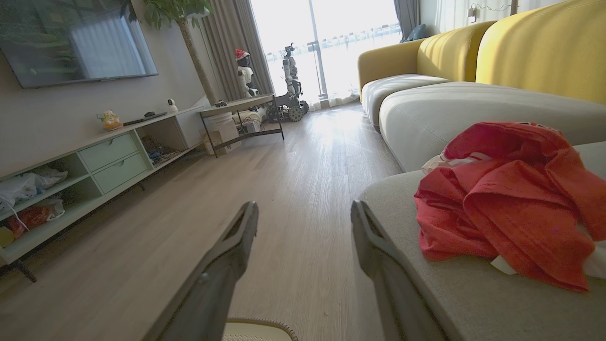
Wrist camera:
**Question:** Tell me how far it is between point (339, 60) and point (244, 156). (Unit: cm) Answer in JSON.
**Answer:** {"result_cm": 237.6}

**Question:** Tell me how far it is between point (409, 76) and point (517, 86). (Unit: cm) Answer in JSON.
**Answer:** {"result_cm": 106.3}

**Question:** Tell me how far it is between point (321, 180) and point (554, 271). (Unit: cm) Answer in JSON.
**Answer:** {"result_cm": 117.3}

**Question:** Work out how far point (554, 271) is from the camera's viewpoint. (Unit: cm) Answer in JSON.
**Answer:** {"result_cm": 19.4}

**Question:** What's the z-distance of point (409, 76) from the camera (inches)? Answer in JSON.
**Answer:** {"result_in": 78.7}

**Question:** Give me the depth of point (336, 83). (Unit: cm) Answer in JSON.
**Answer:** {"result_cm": 372.7}

